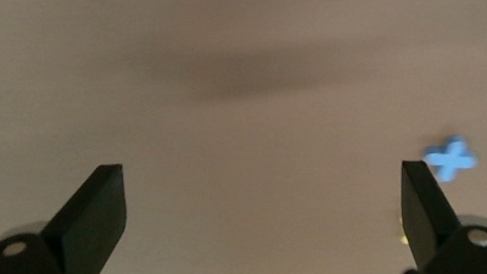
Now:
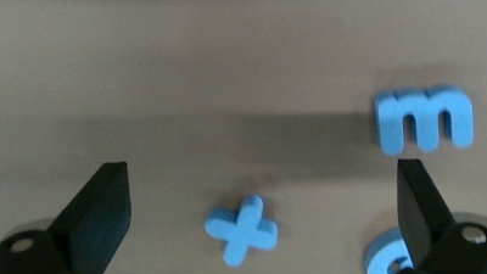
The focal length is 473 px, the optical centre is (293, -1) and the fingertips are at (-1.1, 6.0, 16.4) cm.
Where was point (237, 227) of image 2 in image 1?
[446, 156]
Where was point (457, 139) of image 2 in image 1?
out of view
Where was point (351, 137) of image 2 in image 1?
out of view
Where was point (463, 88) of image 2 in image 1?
out of view
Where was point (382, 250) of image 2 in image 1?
out of view
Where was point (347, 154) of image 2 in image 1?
out of view
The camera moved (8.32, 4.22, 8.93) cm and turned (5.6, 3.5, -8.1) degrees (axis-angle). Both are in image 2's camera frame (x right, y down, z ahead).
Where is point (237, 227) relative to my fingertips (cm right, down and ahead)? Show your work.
In image 1: (446, 156)
Lens distortion: small
With the camera's turn undone = (446, 156) rotated by (-5.6, -3.5, 8.1) degrees = (393, 225)
Disparity in x = 393 − 237 = 156 px
Pixels from centre = 393 − 293 = 100 px
Depth = (focal length × move right − pixels from centre × move ahead) ÷ disparity = (473 × 8.32 − 100 × 8.93) ÷ 156 = (3935.36 − 893) ÷ 156 = 3042.36 ÷ 156 = 19.5 cm
Right of the camera = (x − centre x) × depth ÷ focal length = (237 − 293) × 19.5 ÷ 473 = -2.3 cm
Down from the camera = (y − centre y) × depth ÷ focal length = (227 − (-1)) × 19.5 ÷ 473 = 9.4 cm
Offset = (right, down, depth) − fingertips = (-2.3, 9.4, 19.5) − (-1.1, 6.0, 16.4) = (-1.2, 3.4, 3.1) cm
Between the fingers? no
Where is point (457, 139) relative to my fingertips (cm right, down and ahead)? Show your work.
In image 1: out of view, so can't triangulate
Estimated depth ≈ 18.1 cm
Right of the camera = (x − centre x) × depth ÷ focal length = (457 − 293) × 18.1 ÷ 473 = 6.3 cm
Down from the camera = (y − centre y) × depth ÷ focal length = (139 − (-1)) × 18.1 ÷ 473 = 5.4 cm
Offset = (right, down, depth) − fingertips = (6.3, 5.4, 18.1) − (-1.1, 6.0, 16.4) = (7.4, -0.6, 1.7) cm
Between the fingers? no
